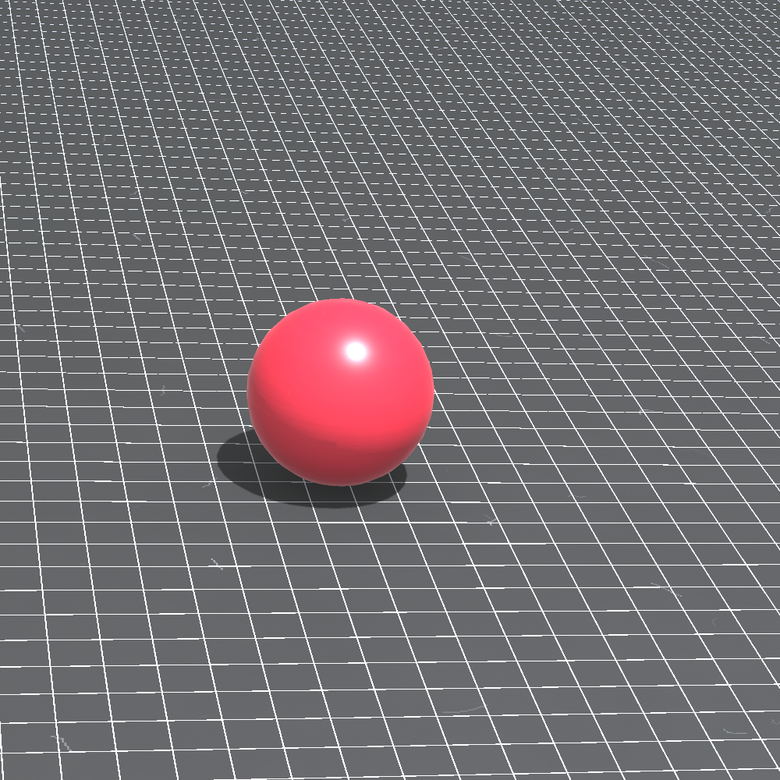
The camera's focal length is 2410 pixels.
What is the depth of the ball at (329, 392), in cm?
71.8
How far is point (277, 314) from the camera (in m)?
0.86
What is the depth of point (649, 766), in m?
0.60
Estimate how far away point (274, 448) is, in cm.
71.3
